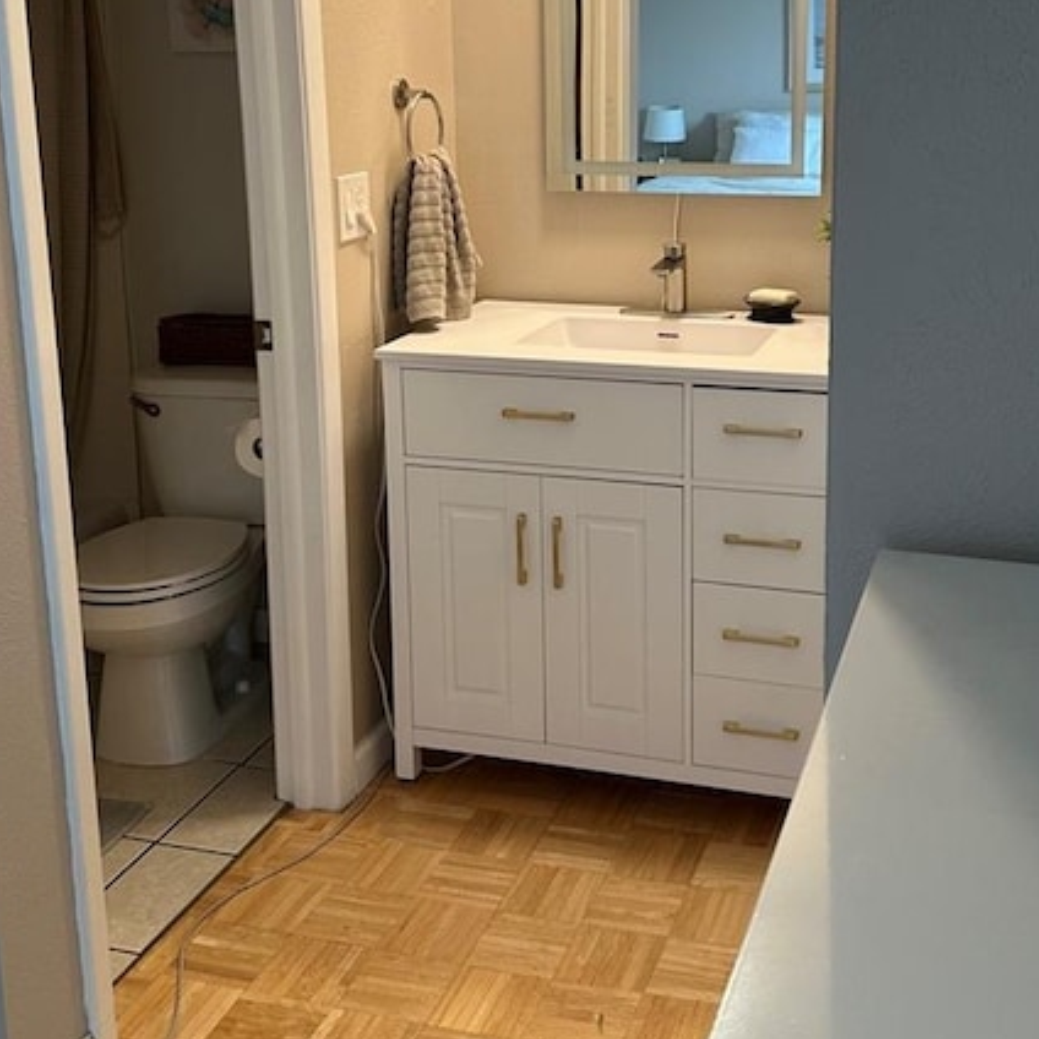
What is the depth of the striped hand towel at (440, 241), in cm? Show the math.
Opposite edges: (435, 150), (434, 330)
True span ~ 35.1 cm
Apparent span = sqrt((435 - 434)**2 + (330 - 150)**2) = 180 px
Focal length ~ 1520 px
Depth = focal length * true span / apparent span = 1520 * 35.1 / 180 = 296.4 cm
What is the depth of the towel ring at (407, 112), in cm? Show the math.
Opposite edges: (399, 79), (420, 150)
True span ~ 14.7 cm
Apparent span = sqrt((420 - 399)**2 + (150 - 79)**2) = 74 px
Depth = focal length * true span / apparent span = 1520 * 14.7 / 74 = 301.9 cm
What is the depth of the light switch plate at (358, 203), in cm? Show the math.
Opposite edges: (350, 172), (358, 244)
True span ~ 13.2 cm
Apparent span = sqrt((358 - 350)**2 + (244 - 172)**2) = 72 px
Depth = focal length * true span / apparent span = 1520 * 13.2 / 72 = 278.7 cm
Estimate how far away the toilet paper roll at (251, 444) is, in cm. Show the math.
Opposite edges: (254, 416), (256, 479)
True span ~ 12.1 cm
Apparent span = sqrt((256 - 254)**2 + (479 - 416)**2) = 63 px
Depth = focal length * true span / apparent span = 1520 * 12.1 / 63 = 291.9 cm
